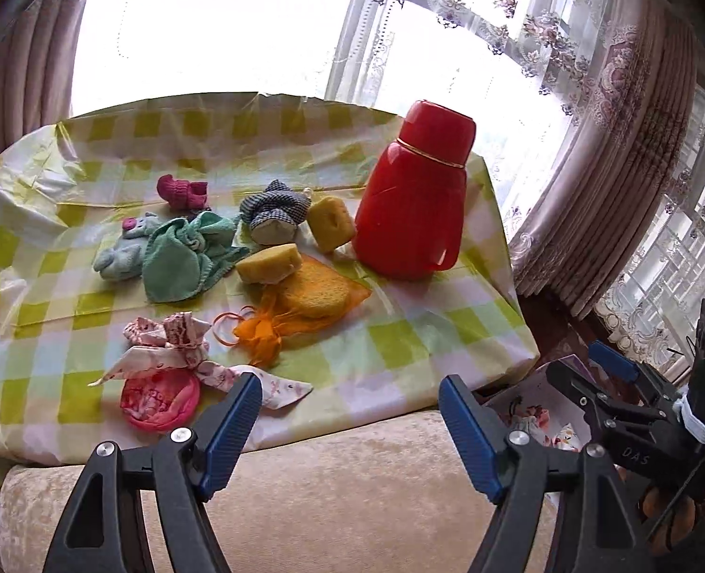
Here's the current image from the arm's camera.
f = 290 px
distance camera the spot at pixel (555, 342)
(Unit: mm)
1436 mm
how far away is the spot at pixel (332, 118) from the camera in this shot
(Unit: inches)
23.1 in
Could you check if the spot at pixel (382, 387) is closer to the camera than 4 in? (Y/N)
N
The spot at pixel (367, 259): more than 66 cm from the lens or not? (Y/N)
N
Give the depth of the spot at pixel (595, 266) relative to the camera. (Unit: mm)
1326 mm
